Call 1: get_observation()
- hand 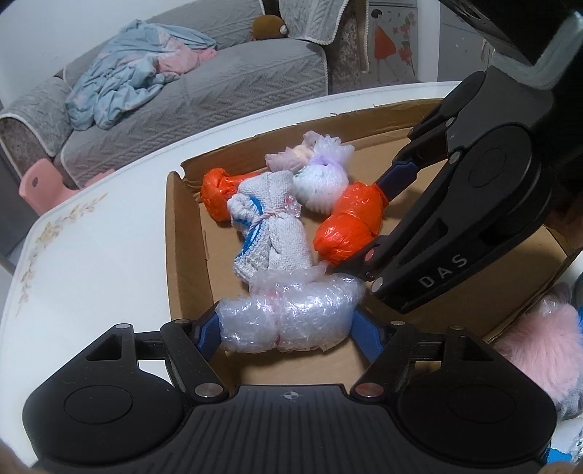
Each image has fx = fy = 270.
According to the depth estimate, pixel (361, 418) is 1.9 in from the camera.
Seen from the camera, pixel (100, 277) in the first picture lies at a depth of 8.5 in.
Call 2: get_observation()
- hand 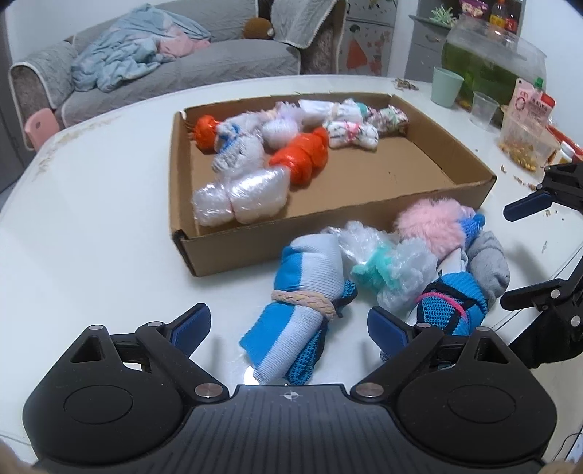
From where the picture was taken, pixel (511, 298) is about 5.8 in away.
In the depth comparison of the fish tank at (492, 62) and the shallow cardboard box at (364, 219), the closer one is the shallow cardboard box.
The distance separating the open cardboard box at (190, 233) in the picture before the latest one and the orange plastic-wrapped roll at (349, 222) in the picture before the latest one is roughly 4.6 in.
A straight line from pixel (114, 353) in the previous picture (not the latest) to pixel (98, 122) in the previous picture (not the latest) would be 40.8 in long.
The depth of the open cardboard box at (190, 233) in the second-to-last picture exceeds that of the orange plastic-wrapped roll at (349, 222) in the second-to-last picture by 1.2 in.
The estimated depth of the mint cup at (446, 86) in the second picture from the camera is 17.5 in.
